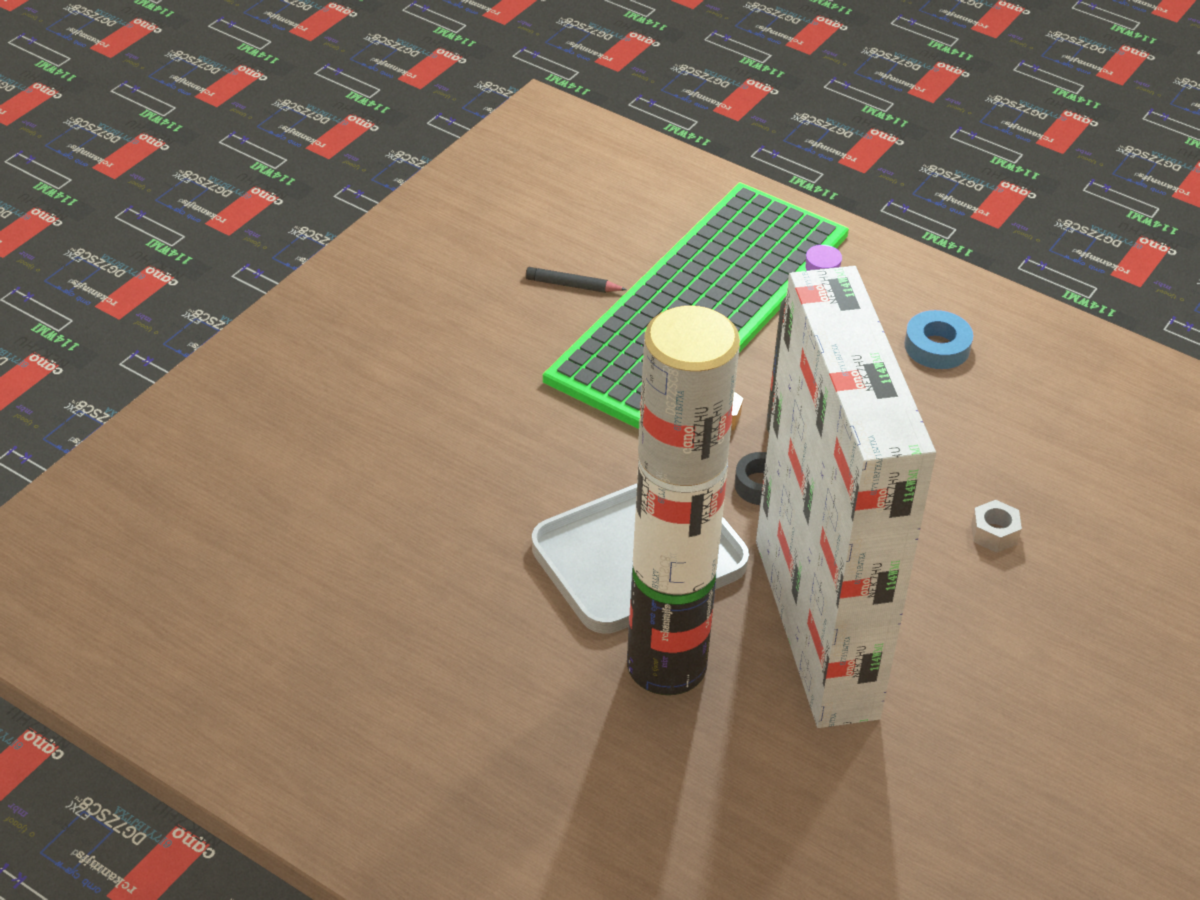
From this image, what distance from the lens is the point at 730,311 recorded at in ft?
6.294

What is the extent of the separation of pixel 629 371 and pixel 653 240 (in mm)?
213

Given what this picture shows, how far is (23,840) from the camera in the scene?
2366mm

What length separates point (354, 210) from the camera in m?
3.220

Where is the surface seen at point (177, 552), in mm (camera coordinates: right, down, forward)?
(-362, 88, 1705)

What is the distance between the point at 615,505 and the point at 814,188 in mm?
1649

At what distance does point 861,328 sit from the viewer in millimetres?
1470

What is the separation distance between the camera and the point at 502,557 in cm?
171.1

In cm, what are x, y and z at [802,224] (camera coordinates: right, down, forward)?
(20.6, -22.9, 201.8)

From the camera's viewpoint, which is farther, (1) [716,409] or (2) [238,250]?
(2) [238,250]

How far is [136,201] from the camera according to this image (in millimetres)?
3222

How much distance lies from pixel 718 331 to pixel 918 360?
567mm

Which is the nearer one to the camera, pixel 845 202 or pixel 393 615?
pixel 393 615

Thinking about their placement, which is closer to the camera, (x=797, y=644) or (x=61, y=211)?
(x=797, y=644)

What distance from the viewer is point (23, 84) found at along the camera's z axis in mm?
3440

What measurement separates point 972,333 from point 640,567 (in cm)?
54.0

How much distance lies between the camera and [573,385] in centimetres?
184.4
